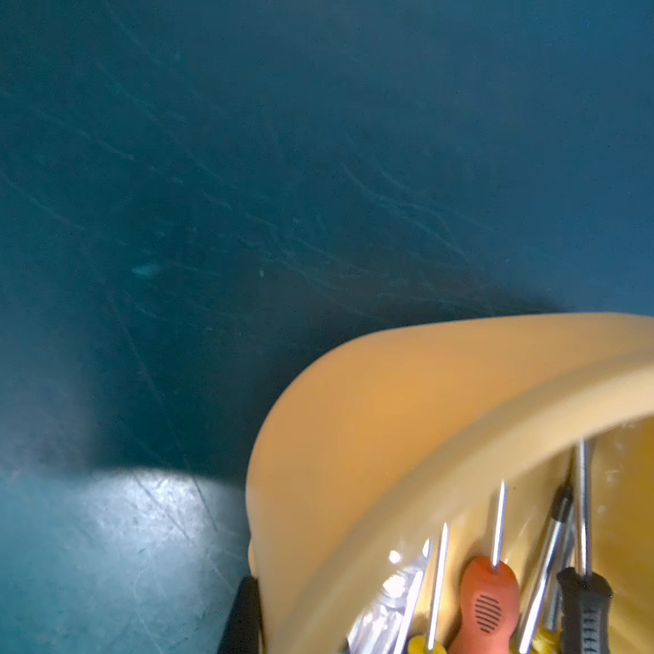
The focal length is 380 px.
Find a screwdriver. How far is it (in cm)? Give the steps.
Position in the image: (489, 583)
Edge pixels: (462, 577), (517, 581)
Size in pixels = sqrt((517 - 462)^2 + (581 - 577)^2) = 55 px
Real size ≈ 1.8 cm
Depth = focal length * real size / size in pixels = 380 * 1.8 / 55 = 12.4 cm
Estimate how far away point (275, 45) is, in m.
0.079
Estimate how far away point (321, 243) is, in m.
0.095
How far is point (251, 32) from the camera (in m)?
0.078
